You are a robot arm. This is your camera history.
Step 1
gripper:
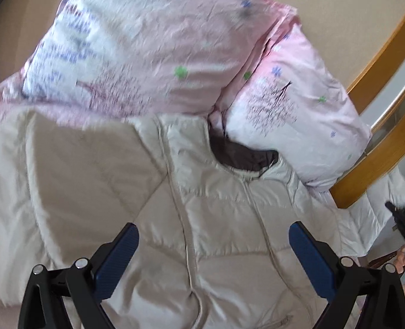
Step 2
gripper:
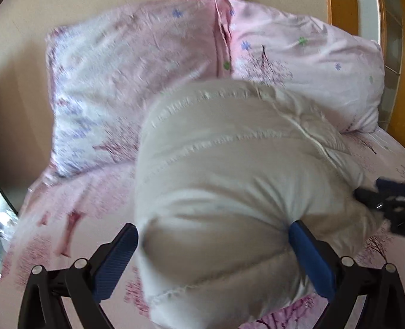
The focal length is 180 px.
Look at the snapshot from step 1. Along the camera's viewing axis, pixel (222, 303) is 142 millimetres out.
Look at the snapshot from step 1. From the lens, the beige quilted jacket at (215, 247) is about 209 millimetres away.
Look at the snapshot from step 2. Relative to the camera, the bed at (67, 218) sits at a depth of 269 millimetres.
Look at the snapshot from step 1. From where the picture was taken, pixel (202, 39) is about 277 millimetres away.
